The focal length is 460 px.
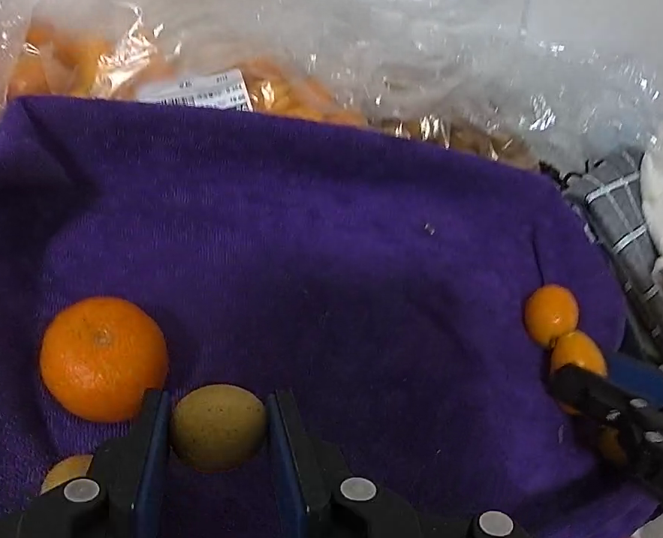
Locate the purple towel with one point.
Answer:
(300, 243)

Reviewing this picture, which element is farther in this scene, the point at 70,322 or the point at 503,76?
the point at 503,76

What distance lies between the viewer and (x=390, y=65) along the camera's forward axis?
0.256 m

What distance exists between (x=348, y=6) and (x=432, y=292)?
0.545 ft

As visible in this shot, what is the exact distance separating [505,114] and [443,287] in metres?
0.125

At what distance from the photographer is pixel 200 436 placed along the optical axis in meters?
0.102

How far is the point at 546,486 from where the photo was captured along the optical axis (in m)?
0.181

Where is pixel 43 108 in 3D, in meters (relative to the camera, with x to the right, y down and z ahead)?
(-0.120, -0.072, 0.163)

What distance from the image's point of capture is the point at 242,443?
105mm

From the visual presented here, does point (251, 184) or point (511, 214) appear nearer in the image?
point (251, 184)

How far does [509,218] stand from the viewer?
0.944 ft

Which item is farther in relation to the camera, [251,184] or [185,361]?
[251,184]

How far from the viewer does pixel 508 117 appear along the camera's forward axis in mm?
268

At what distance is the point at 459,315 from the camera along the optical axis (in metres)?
0.224

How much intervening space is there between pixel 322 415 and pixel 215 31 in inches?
7.47

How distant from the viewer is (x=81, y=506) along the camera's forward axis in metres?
0.062

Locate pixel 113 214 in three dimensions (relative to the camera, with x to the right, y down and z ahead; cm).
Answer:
(-9.3, -2.5, 18.3)

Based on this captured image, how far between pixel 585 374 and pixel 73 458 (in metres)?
0.208
